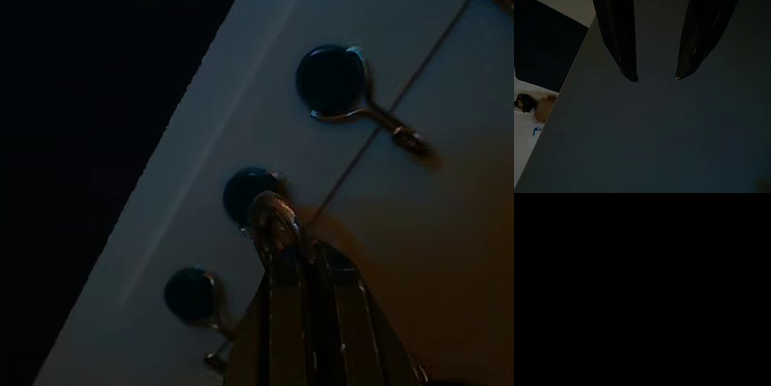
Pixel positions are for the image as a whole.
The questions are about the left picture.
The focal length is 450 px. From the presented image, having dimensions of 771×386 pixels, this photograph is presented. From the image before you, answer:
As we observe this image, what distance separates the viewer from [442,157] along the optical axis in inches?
4.91

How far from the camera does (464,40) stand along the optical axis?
11.8cm

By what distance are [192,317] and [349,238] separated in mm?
67

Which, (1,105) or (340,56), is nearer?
(340,56)

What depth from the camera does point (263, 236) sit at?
0.428 ft

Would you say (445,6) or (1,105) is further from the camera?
(1,105)

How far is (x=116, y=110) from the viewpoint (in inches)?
6.48

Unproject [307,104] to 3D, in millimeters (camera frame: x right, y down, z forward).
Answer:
(15, -26, 134)

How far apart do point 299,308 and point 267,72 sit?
0.080 meters

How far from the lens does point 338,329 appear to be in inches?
3.00

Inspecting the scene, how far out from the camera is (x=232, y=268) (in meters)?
0.149

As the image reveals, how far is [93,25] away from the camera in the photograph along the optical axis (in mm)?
163

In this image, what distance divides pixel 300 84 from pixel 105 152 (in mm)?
78

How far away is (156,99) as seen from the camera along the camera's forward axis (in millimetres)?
157

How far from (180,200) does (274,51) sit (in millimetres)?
57

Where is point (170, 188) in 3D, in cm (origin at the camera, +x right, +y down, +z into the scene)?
(-2.9, -0.1, 15.4)

